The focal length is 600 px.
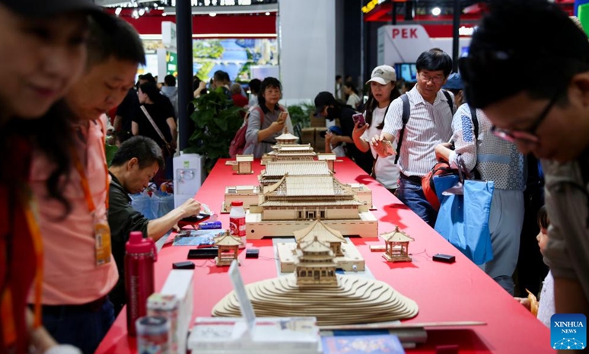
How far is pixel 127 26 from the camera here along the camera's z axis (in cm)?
172

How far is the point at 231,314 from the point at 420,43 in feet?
40.1

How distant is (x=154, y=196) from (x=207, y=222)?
2.44 metres

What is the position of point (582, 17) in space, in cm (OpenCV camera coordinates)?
(202, -112, 423)

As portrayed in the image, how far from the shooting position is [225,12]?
63.6 ft

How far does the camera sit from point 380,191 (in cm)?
408

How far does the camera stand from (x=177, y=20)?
700cm

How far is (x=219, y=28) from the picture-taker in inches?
798

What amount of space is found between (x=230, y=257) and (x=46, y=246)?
92 centimetres

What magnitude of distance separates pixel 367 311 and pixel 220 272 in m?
0.76

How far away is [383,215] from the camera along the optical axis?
334 centimetres

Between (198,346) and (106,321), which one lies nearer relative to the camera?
(198,346)

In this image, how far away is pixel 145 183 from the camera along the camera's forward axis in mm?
2990

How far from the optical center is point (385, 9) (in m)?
17.2

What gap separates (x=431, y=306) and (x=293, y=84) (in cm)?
791

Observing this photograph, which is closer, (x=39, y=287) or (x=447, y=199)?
(x=39, y=287)

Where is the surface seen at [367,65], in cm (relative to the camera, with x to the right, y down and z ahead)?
(184, -281, 1522)

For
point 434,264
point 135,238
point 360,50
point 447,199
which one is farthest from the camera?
point 360,50

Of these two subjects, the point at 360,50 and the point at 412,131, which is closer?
the point at 412,131

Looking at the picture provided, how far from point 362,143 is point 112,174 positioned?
7.69ft

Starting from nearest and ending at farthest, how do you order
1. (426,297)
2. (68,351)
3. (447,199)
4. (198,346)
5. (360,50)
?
(68,351) → (198,346) → (426,297) → (447,199) → (360,50)

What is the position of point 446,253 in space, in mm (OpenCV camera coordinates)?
(644, 323, 2556)

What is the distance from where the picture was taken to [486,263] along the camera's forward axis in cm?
334
